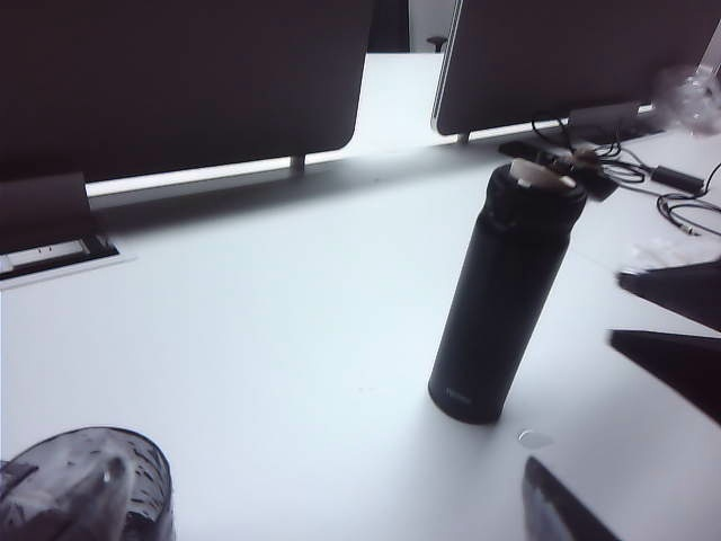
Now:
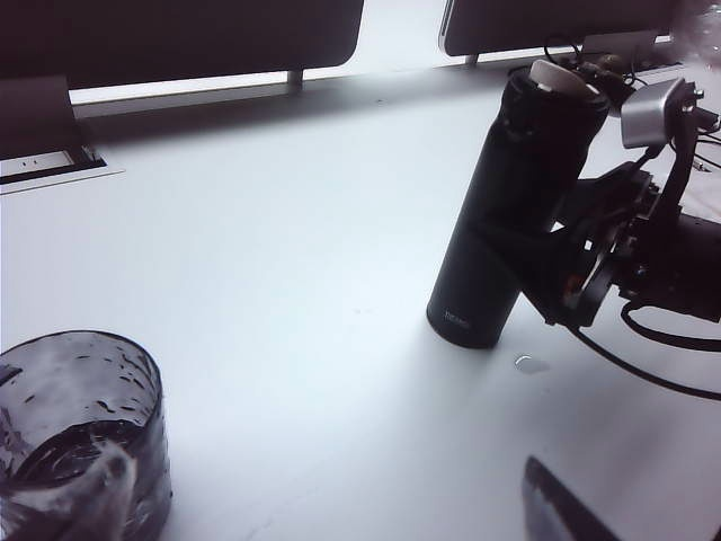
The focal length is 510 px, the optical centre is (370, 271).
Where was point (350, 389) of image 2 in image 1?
[355, 471]
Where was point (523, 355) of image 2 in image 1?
[525, 429]
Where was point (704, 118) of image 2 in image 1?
[688, 184]
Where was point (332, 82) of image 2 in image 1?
[332, 165]
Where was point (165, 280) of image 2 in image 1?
[173, 365]
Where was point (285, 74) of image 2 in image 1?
[288, 160]
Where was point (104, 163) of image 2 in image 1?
[117, 252]
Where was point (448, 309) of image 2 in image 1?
[450, 386]
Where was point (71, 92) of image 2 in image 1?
[88, 186]
